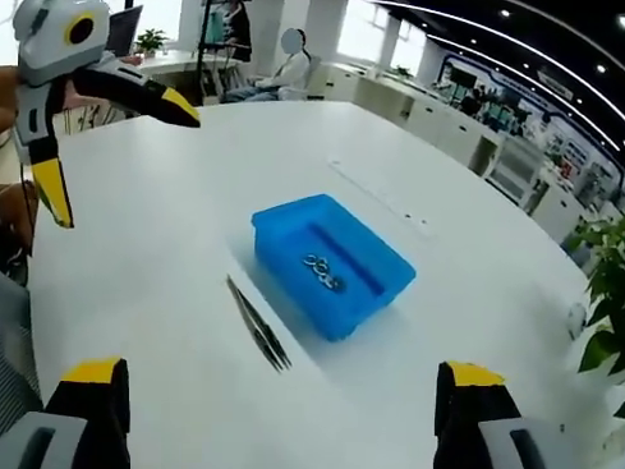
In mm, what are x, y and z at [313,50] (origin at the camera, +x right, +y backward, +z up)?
(92, -3538, 2891)

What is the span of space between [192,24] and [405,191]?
393.5 cm

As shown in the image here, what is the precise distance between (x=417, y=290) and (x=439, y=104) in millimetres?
2821

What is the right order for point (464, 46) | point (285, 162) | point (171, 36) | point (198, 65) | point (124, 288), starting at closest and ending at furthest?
point (124, 288), point (285, 162), point (198, 65), point (171, 36), point (464, 46)

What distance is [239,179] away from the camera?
45.0 cm

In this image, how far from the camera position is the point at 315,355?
0.805ft

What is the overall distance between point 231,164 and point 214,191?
10.1cm

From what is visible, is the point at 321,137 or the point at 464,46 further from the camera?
the point at 464,46

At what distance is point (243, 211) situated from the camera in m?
0.387

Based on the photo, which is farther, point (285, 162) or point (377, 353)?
point (285, 162)

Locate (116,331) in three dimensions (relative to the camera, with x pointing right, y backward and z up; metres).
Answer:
(-0.191, -0.202, -0.096)

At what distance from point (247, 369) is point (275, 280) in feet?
0.370

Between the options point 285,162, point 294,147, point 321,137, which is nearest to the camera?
point 285,162

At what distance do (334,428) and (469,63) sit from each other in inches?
277.20

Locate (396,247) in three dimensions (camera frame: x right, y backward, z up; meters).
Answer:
(0.131, -0.405, -0.019)

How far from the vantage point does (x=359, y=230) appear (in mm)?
340

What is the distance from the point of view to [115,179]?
37.9 centimetres

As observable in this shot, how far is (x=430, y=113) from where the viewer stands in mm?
2257

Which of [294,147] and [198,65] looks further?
[198,65]

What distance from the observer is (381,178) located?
57.9 cm

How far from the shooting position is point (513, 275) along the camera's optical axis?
435 millimetres

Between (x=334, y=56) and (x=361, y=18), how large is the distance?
122.5cm

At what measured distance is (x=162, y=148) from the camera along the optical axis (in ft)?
1.603
